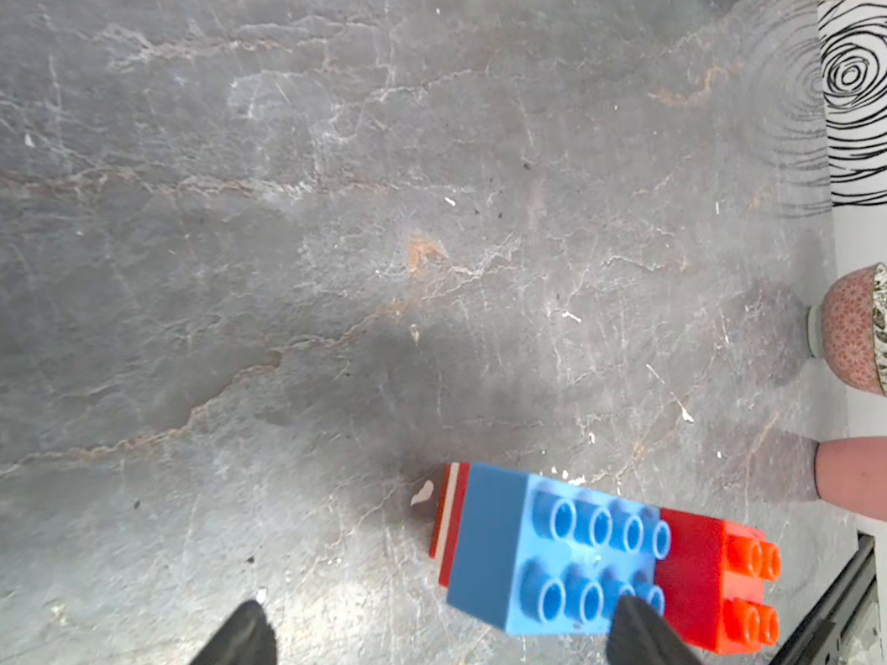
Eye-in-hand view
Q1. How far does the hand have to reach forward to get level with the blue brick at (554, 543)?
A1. 3.1 centimeters

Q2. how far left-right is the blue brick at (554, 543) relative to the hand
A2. right 2.7 centimeters

